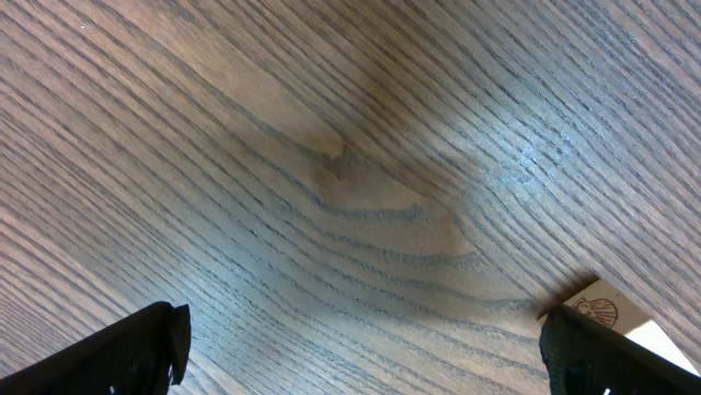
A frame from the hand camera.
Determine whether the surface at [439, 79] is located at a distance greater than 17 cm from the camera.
no
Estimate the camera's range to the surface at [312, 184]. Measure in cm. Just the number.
14.4
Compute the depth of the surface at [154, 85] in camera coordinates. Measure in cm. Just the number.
14.0
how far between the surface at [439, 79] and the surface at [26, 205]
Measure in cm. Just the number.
18.6
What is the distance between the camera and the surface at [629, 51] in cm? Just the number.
12.3
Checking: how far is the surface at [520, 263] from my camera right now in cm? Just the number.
14.4
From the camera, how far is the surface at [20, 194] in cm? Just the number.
15.7
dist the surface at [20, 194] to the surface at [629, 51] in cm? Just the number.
25.2
